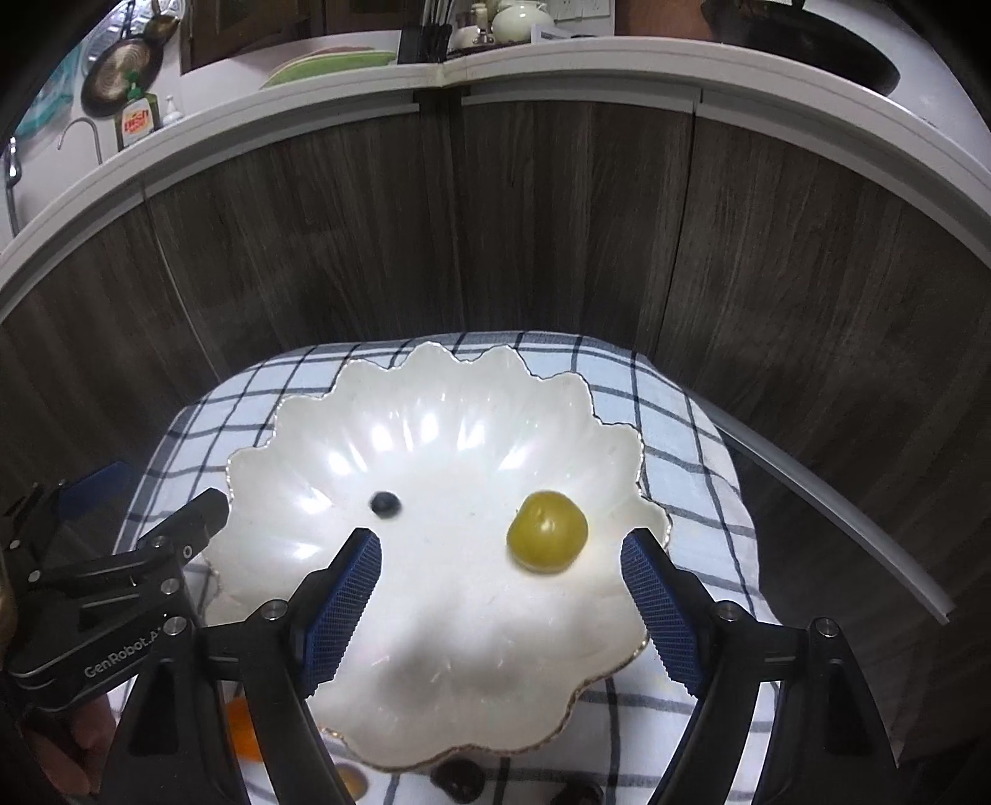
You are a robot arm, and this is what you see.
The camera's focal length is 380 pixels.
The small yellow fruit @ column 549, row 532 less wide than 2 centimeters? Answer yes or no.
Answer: No
